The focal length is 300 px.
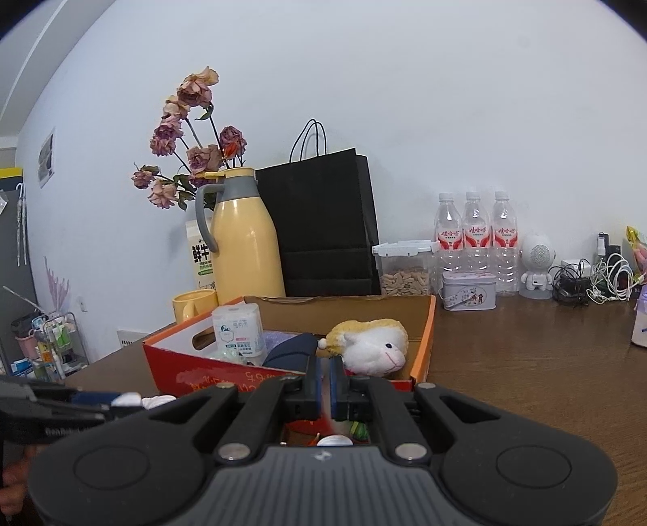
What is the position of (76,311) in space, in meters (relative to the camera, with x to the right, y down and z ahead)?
(-1.503, 0.117, 1.360)

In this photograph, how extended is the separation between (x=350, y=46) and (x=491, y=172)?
0.470 metres

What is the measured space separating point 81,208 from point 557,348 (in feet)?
5.956

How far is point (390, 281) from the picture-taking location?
575 mm

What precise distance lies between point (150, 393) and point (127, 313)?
1.002 m

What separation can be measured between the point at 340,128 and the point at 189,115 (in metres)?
0.519

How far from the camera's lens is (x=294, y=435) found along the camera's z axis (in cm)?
25.5

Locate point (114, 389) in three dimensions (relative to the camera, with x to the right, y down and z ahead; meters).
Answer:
(-0.315, 0.146, 0.353)

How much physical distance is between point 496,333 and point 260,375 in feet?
1.182

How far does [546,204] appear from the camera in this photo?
52.7cm

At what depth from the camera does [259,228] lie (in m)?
0.547

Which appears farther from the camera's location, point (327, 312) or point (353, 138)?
point (353, 138)

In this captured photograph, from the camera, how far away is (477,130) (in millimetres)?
542

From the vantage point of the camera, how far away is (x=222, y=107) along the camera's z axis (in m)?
0.736

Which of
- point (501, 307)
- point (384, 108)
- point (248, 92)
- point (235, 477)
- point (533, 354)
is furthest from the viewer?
point (248, 92)

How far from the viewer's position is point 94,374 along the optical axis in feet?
1.327

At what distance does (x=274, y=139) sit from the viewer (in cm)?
71.1

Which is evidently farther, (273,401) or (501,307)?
(501,307)

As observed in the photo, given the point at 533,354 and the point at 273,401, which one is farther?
the point at 533,354

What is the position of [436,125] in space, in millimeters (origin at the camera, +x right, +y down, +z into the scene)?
(255, -378, 572)

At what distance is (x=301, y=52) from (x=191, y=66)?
423mm

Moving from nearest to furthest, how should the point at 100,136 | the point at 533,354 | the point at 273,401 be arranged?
the point at 273,401 < the point at 533,354 < the point at 100,136

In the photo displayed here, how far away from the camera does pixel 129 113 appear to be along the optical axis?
2.853 ft
